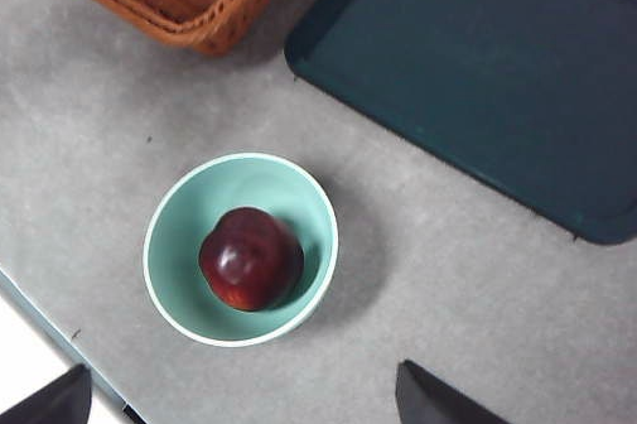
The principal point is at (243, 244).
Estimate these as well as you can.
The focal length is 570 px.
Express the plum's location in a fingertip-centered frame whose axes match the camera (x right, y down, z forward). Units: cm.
(0.2, -2.2, 20.2)
